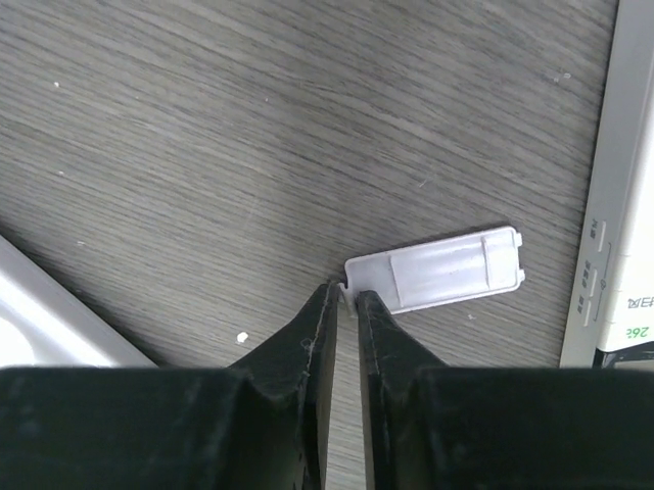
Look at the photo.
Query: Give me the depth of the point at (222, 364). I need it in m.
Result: I'd say 0.17 m.
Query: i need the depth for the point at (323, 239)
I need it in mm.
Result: That's 143 mm.
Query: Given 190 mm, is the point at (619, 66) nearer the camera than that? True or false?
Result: true
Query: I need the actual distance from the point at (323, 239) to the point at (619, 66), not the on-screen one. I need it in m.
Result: I'd say 0.09 m.
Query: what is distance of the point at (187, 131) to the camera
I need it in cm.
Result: It's roughly 13 cm from the lens.
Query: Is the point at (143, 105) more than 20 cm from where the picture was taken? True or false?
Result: false
